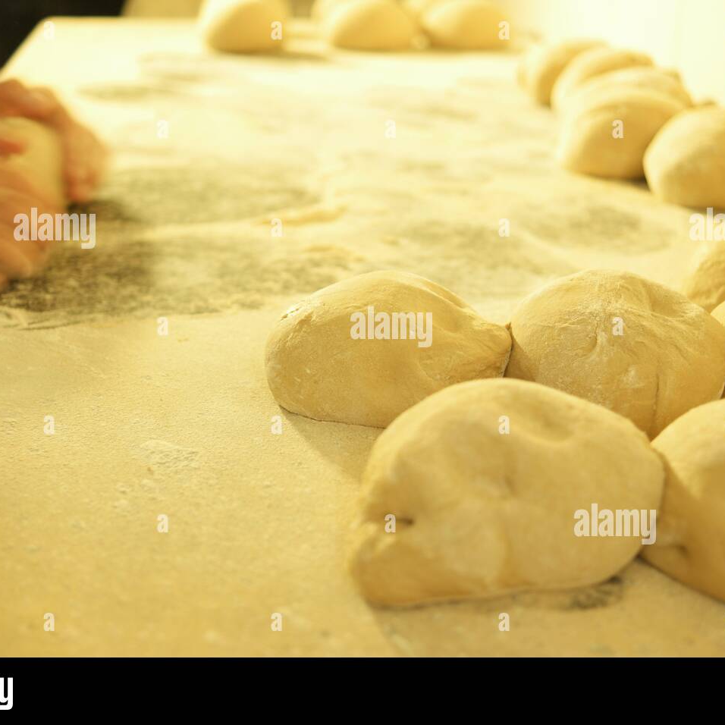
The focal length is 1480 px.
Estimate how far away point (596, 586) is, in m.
0.63
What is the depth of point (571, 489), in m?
0.62
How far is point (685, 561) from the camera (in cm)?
62.9
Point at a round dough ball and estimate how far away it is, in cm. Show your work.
Location: (498, 494)
Edges: (356, 530), (657, 459)
Span in the image = sqrt((657 - 356)^2 + (530 - 459)^2) = 309 px
Physical span: about 13.0 cm
Distance = focal length * physical span / span in the image = 1480 * 13.0 / 309 = 62.3 cm
